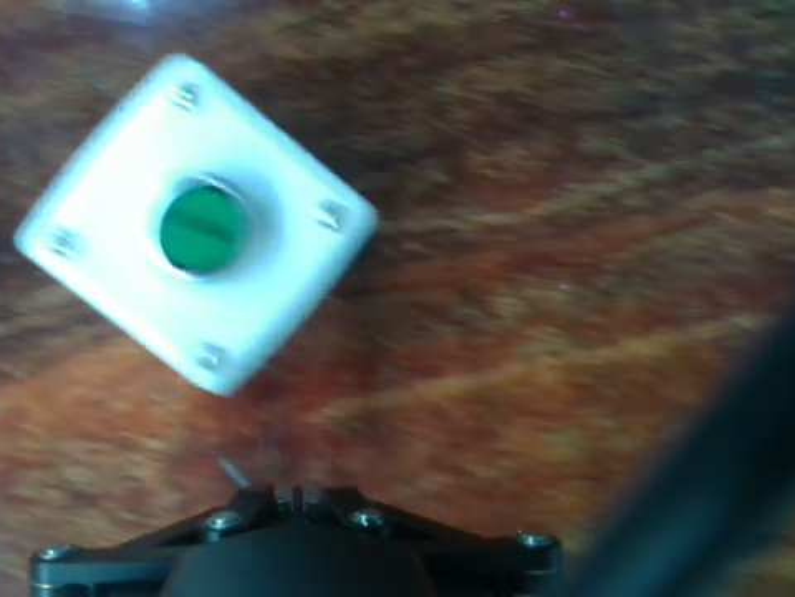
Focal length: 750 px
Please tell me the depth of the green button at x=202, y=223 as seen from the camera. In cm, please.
19 cm
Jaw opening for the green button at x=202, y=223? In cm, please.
2 cm
